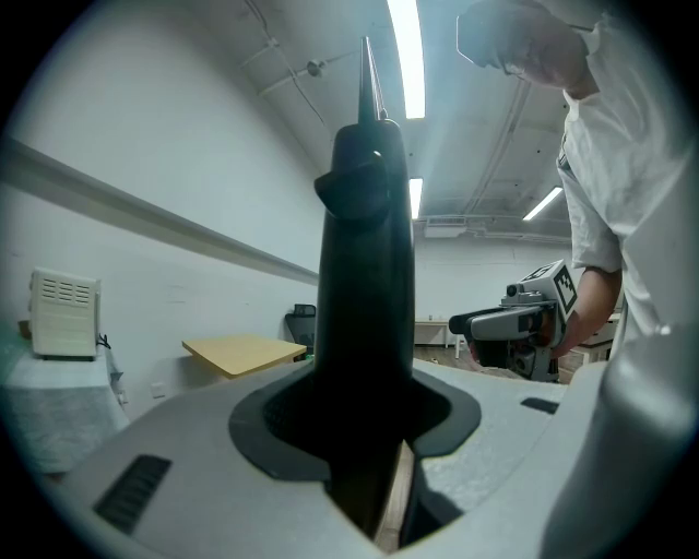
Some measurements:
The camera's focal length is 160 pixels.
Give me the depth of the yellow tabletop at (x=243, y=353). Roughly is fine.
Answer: 87 centimetres
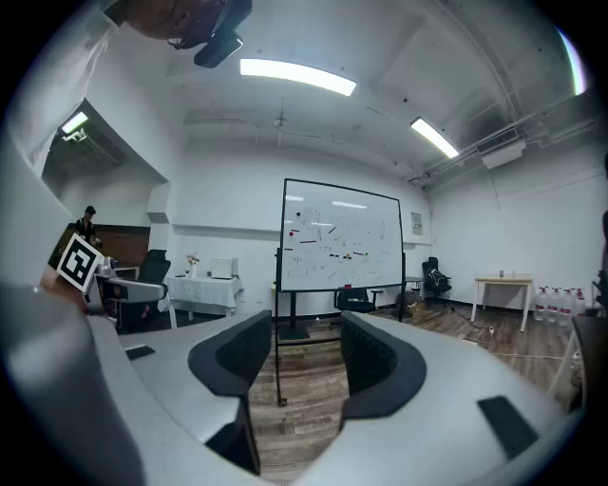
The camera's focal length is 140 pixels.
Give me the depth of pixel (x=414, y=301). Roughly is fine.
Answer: 268 centimetres
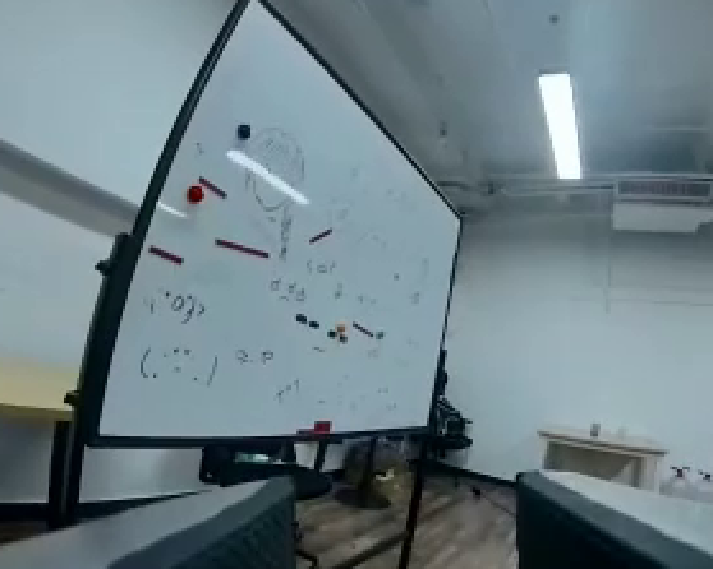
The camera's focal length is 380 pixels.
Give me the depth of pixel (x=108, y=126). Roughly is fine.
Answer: 160 centimetres
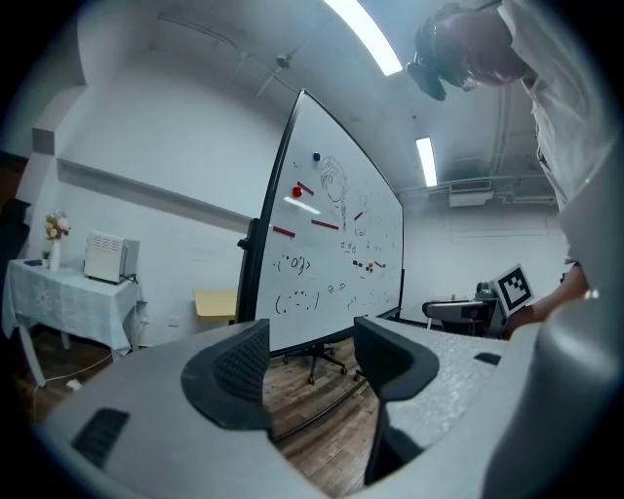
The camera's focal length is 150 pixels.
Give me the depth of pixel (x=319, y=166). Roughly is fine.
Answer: 47 centimetres
